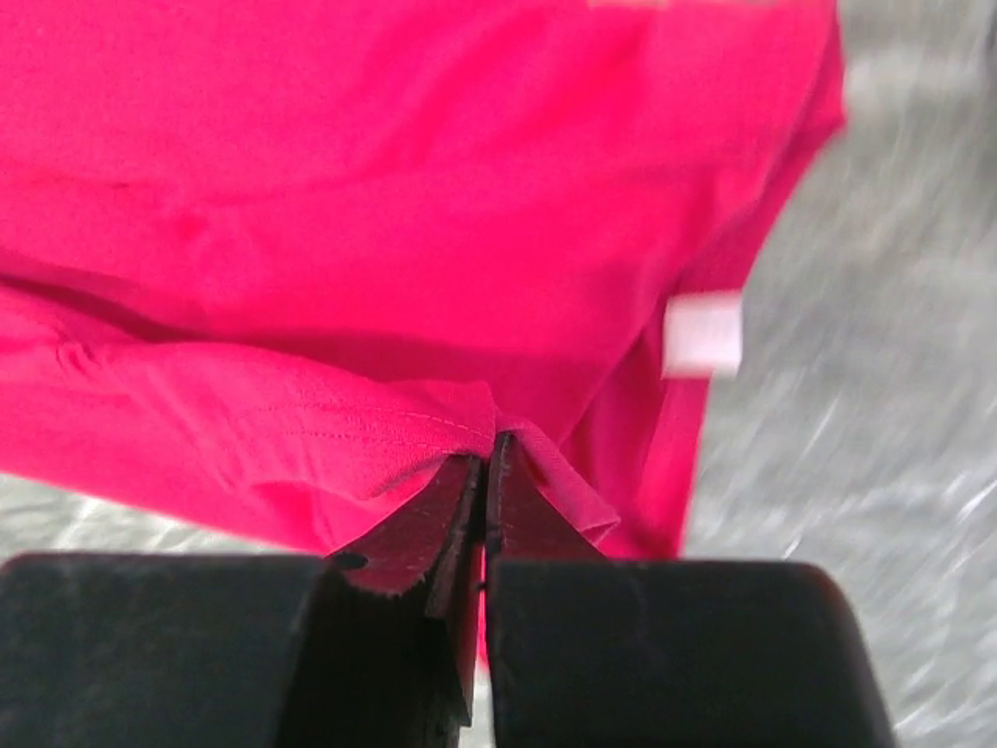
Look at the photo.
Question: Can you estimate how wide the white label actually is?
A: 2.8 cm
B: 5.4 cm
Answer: A

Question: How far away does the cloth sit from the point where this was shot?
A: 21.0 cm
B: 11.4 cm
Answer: A

